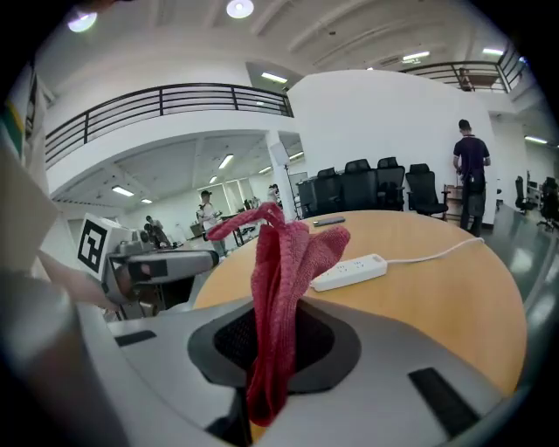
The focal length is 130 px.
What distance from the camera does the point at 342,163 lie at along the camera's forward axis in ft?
8.761

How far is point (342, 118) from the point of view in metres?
2.229

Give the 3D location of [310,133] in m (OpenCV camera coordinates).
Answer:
(0.850, -2.436, 2.915)

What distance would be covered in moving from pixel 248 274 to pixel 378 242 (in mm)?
472

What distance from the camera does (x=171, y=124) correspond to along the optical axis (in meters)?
1.692

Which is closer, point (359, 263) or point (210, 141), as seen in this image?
point (359, 263)

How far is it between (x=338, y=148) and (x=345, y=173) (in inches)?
53.71

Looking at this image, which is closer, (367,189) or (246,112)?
(367,189)

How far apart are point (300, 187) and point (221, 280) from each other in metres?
2.609

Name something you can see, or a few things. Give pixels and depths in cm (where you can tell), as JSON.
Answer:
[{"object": "table", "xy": [436, 305]}, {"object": "cloth", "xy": [280, 288]}, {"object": "power strip", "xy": [348, 272], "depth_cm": 28.6}]

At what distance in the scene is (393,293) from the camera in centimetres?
20.8

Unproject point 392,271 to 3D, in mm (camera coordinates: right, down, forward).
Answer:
(288, 109, 261)

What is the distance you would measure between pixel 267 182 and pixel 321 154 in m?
2.769

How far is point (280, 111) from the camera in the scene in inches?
119.25

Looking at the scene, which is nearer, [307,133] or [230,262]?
[230,262]

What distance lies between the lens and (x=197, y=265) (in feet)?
0.473

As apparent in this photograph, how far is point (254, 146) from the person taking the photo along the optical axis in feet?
12.538

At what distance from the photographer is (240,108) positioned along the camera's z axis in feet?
7.997
